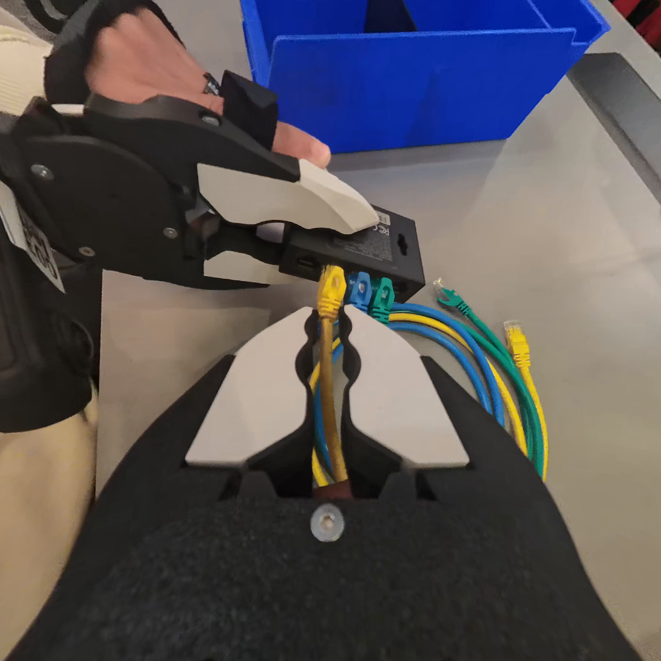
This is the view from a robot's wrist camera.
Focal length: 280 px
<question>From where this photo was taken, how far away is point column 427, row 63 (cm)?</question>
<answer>22.6 cm.</answer>
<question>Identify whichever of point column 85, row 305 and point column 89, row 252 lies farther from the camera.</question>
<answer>Point column 85, row 305.</answer>
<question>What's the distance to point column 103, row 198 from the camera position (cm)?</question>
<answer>11.0 cm.</answer>
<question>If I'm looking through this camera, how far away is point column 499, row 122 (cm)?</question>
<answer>30.0 cm.</answer>
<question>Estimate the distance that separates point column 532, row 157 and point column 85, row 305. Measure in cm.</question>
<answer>51.7 cm.</answer>
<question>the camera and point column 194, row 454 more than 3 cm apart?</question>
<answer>Yes.</answer>
